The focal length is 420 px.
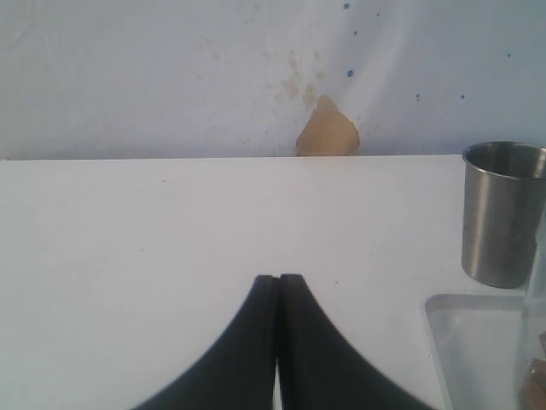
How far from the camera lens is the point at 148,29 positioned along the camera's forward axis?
684 millimetres

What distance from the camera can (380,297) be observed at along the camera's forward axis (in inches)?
16.00

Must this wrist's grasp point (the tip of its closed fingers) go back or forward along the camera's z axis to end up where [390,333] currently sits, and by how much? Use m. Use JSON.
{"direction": "forward", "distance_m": 0.246}

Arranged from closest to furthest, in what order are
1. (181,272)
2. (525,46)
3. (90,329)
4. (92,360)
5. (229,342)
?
(229,342) < (92,360) < (90,329) < (181,272) < (525,46)

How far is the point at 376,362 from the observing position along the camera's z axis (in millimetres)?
337

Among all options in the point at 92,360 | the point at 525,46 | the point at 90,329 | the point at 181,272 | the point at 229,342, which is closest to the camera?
the point at 229,342

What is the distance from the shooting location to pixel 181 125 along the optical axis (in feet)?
2.473

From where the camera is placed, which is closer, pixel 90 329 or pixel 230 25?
pixel 90 329

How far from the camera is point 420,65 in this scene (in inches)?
26.91

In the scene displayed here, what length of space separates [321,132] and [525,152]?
371mm

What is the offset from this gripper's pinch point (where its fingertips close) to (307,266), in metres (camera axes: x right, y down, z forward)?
(0.037, 0.055, 0.336)

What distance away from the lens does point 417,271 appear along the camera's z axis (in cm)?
44.1

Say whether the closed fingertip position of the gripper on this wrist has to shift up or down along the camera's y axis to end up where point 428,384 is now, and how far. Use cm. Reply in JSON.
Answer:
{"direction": "down", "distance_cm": 11.6}

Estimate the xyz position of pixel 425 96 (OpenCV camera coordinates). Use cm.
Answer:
(25.6, -14.9, 70.5)

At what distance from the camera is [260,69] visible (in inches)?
27.69

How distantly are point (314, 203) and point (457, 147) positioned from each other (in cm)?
32.2

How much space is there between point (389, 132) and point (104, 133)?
51.1 centimetres

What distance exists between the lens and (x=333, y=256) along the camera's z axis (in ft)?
1.541

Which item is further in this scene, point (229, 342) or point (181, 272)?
point (181, 272)

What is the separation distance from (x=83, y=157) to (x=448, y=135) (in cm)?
66.2

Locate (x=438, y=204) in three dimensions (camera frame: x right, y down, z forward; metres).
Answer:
(0.225, 0.025, 0.571)

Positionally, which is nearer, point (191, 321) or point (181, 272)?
point (191, 321)

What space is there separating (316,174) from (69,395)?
45.4cm

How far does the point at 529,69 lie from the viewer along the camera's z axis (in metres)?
0.671

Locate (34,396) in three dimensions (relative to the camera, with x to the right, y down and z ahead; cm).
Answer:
(-17.9, 15.9, 32.0)

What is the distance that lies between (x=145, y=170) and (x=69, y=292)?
31.7 cm

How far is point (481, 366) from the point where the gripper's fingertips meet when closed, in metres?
0.285
